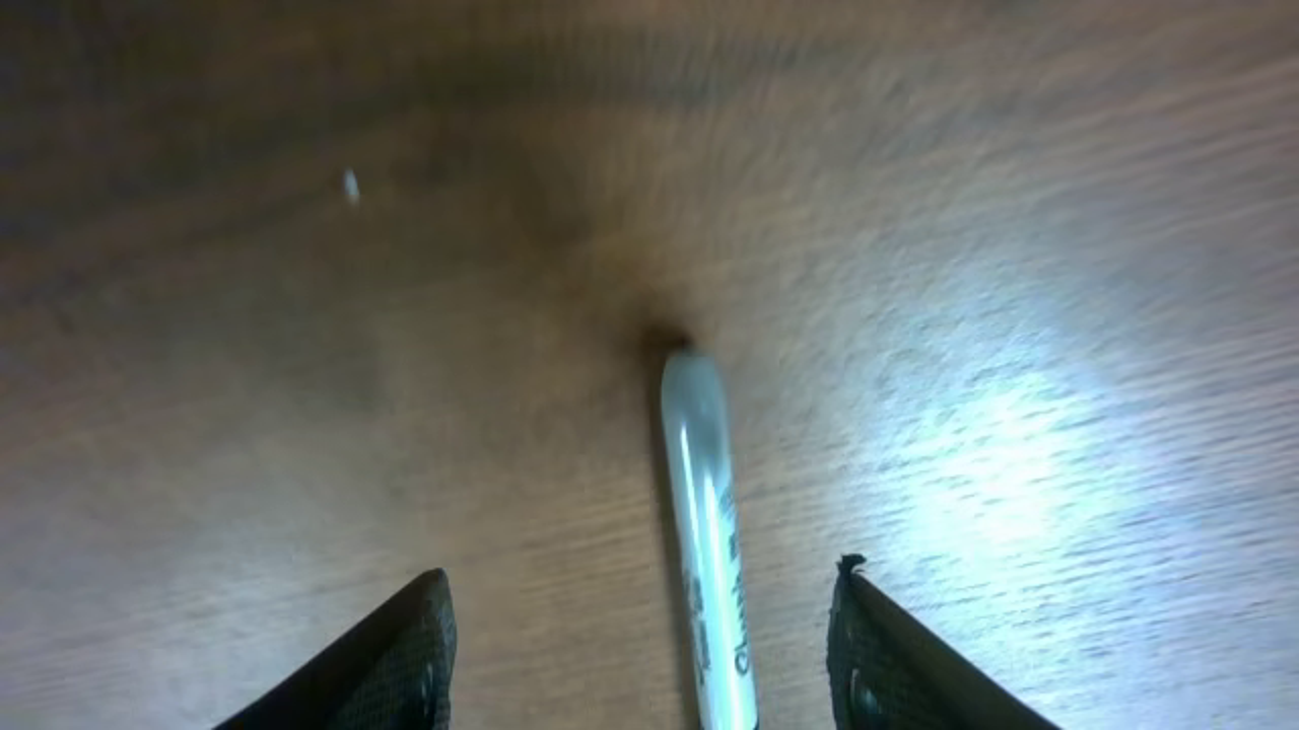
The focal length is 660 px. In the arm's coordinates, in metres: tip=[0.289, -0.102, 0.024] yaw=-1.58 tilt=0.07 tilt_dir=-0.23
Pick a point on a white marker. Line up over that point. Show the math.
White marker: at (697, 436)
Going straight down, the gripper lands at: (641, 476)
Error right in the image ≈ 0.010 m
Error up in the image ≈ 0.012 m
Image right, in the arm's axes = (cos(yaw), sin(yaw)) = (cos(-1.58), sin(-1.58)) = (-0.009, -1.000)
Image up, in the arm's axes = (-sin(yaw), cos(yaw)) = (1.000, -0.009)
Move = error right × image right + error up × image up = 0.010 × (-0.009, -1.000) + 0.012 × (1.000, -0.009) = (0.012, -0.010) m
Goal = tip + move = (0.289, -0.102) + (0.012, -0.010) = (0.301, -0.112) m
Length of the move = √(0.012² + (-0.010)²) = 0.016 m
Already lined up (within 0.02 m)? 0.016 < 0.02, so yes
